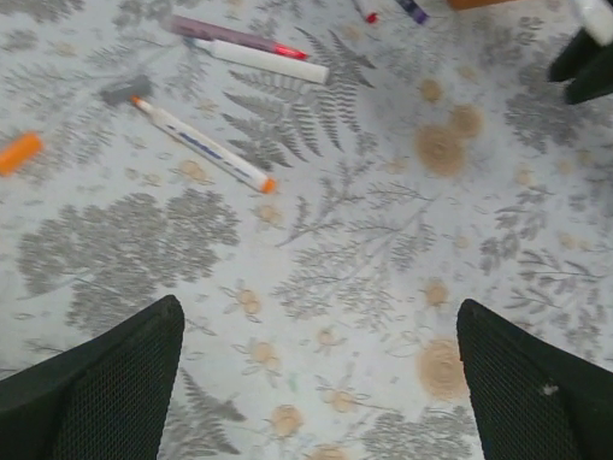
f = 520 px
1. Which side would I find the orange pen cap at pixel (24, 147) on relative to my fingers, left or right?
The orange pen cap at pixel (24, 147)? left.
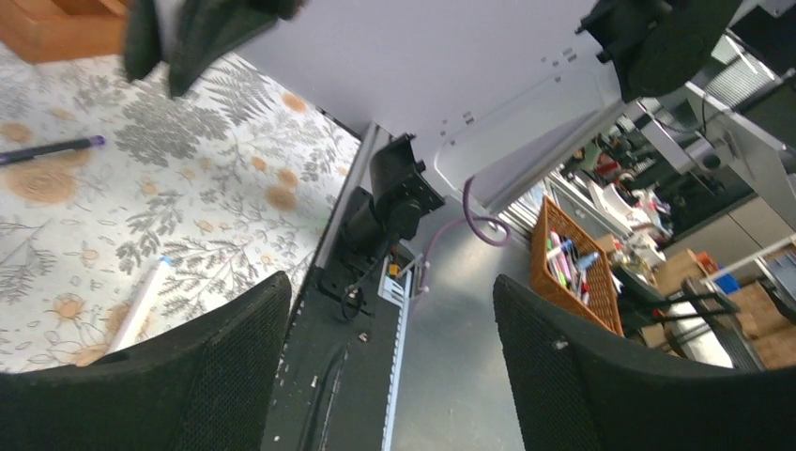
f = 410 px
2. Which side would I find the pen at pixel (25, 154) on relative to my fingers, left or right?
The pen at pixel (25, 154)? left.
